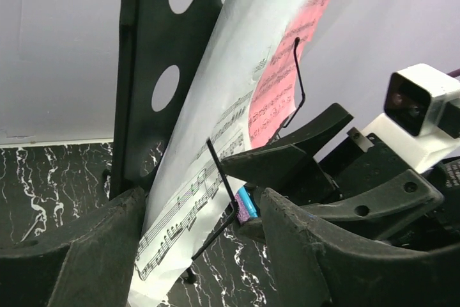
Input: gap between jaw tips and the perforated plate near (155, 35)? Answer in a sentence.
Output: Distance from the claw tips to the perforated plate is estimated at 79 millimetres.
